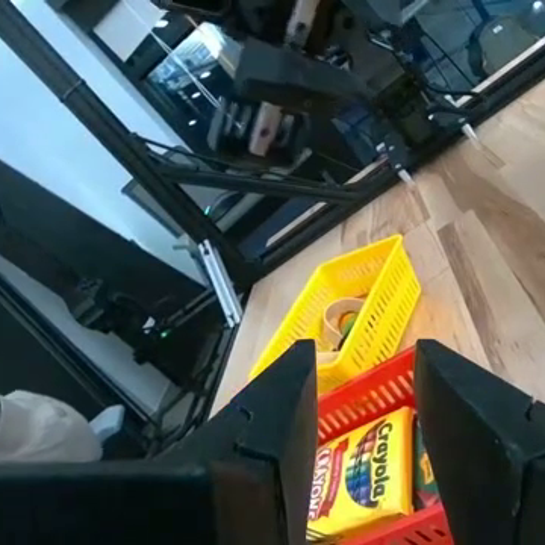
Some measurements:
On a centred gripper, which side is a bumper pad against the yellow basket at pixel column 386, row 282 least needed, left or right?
left

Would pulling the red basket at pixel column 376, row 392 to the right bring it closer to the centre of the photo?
no

